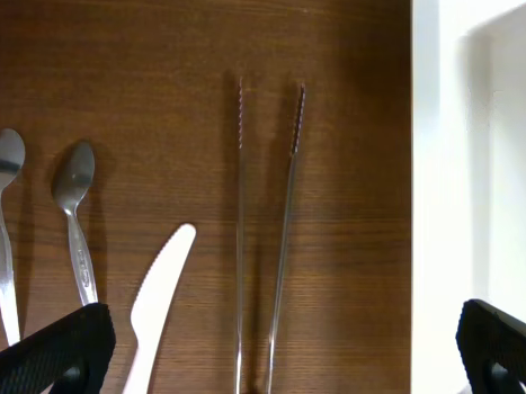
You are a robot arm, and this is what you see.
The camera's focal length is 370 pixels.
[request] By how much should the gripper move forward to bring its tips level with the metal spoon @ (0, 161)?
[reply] Estimated 14.4 centimeters.
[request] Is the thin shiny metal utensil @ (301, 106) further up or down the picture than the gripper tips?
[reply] In the picture, the thin shiny metal utensil @ (301, 106) appears further up.
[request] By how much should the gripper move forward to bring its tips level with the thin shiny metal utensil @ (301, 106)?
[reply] Estimated 17.8 centimeters.
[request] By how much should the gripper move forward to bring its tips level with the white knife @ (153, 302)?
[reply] Estimated 11.1 centimeters.
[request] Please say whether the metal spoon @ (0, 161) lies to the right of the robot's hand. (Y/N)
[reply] N
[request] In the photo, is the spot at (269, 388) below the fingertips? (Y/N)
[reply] Y.
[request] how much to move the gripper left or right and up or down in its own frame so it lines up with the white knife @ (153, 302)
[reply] It's 8.7 centimeters to the left and 9.7 centimeters down.
